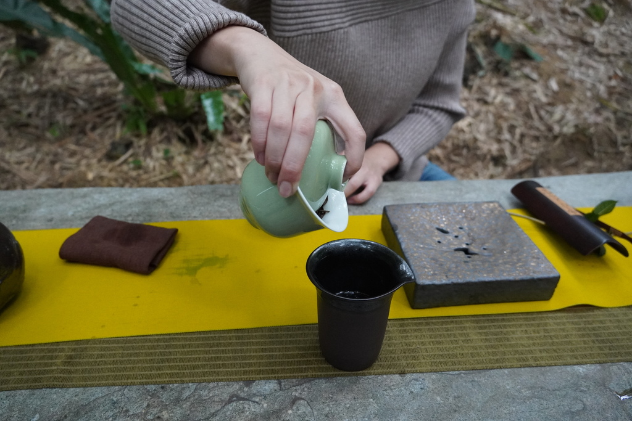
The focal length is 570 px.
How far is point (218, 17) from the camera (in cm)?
52.0
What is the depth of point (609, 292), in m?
0.596
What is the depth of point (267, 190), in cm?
45.6
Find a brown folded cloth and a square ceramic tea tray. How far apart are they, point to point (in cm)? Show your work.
Brown folded cloth: pixel (119, 245), depth ≈ 60.6 cm
Square ceramic tea tray: pixel (466, 255), depth ≈ 59.2 cm
Difference across the image ≈ 36.7 cm
Depth difference = 60.6 − 59.2 = 1.4 cm
Straight-line distance = √(difference across the image² + depth difference²) = √(36.7² + 1.4²) = 36.7 cm
